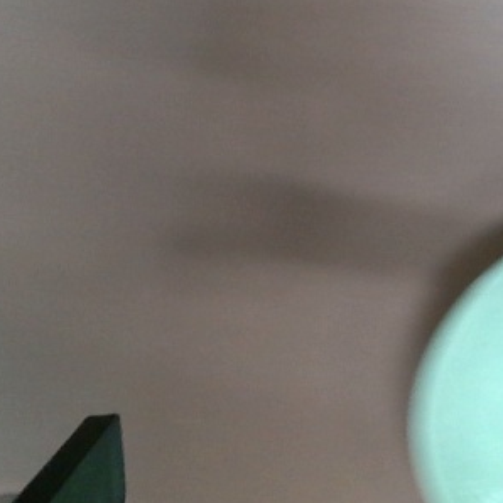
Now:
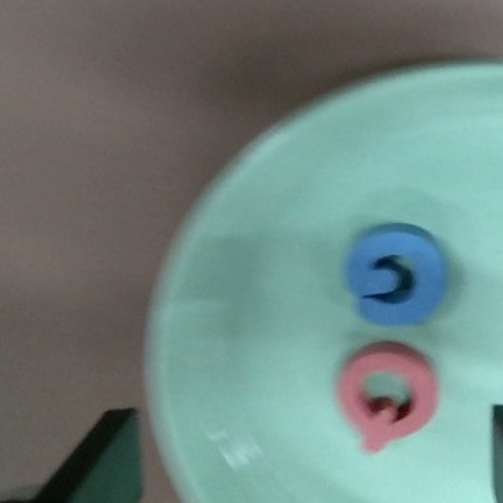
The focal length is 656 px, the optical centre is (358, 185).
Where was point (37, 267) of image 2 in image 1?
[298, 355]
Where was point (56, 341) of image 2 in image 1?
[313, 408]
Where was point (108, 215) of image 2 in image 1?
[356, 311]
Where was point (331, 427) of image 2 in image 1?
out of view
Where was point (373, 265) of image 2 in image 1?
out of view
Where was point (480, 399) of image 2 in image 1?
out of view
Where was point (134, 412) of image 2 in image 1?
on the gripper
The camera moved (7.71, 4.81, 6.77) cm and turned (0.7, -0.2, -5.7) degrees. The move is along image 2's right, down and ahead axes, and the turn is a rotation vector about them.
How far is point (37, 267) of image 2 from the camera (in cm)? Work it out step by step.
In image 1: (298, 355)
Lens distortion: small
Without the rotation = (298, 355) rotated by (-0.7, 0.2, 5.7) degrees = (283, 357)
Parallax in x = 283 - 37 = 246 px
Pixels from centre = 283 - 358 = -75 px
Depth = (focal length × move right - pixels from centre × move ahead) / parallax = (656 × 7.71 - (-75) × 6.77) / 246 = (5057.76 - (-507.75)) / 246 = 5565.51 / 246 = 22.6 cm
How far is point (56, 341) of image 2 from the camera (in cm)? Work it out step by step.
In image 1: (313, 408)
Lens distortion: small
Without the rotation = (313, 408) rotated by (-0.7, 0.2, 5.7) degrees = (293, 411)
Parallax in x = 293 - 56 = 237 px
Pixels from centre = 293 - 358 = -65 px
Depth = (focal length × move right - pixels from centre × move ahead) / parallax = (656 × 7.71 - (-65) × 6.77) / 237 = (5057.76 - (-440.05)) / 237 = 5497.81 / 237 = 23.2 cm
